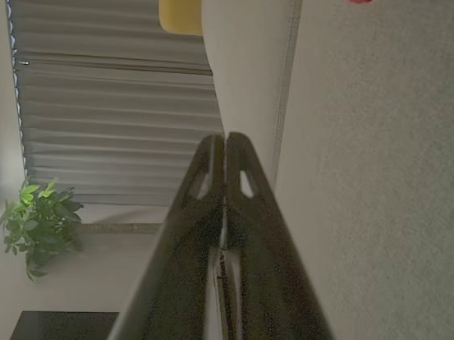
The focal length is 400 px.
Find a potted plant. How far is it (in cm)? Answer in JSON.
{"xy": [40, 226], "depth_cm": 355.0}
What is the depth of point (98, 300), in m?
3.256
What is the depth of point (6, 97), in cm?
393.7
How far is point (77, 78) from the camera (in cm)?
396.4
